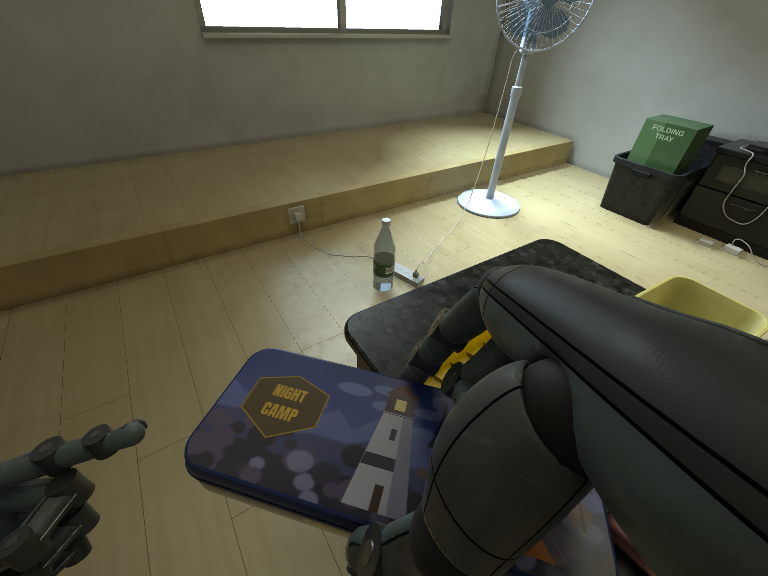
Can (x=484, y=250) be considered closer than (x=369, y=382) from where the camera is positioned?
No

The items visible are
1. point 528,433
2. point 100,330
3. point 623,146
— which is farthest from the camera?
point 623,146

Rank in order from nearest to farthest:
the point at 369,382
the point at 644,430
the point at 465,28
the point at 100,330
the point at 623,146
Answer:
the point at 644,430 < the point at 369,382 < the point at 100,330 < the point at 623,146 < the point at 465,28

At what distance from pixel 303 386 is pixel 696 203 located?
256.5 centimetres

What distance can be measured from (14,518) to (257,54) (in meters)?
2.472

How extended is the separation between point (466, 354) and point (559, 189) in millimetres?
2219

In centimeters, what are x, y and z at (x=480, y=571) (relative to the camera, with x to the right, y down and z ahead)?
(2.5, 7.2, 8.9)

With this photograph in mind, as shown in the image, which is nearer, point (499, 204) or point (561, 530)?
point (561, 530)

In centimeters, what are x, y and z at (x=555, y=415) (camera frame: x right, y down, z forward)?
(3.7, 2.8, 7.6)

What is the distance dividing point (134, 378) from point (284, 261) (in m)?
0.729

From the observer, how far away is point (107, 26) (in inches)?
66.62

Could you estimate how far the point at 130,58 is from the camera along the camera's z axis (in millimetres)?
1798

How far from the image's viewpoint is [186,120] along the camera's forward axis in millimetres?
2075

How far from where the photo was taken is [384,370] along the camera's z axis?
2.045ft

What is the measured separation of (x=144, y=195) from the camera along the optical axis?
167.9 centimetres

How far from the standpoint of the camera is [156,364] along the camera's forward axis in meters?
1.128

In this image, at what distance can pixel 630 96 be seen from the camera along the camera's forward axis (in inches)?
91.40

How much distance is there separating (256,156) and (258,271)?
39.20 inches

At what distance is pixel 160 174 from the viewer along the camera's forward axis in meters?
1.879

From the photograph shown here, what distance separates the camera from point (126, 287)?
1.412m

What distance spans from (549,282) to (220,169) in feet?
7.245

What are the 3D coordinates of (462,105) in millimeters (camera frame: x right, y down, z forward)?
(711, -1653, 3143)

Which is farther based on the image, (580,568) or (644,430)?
(580,568)
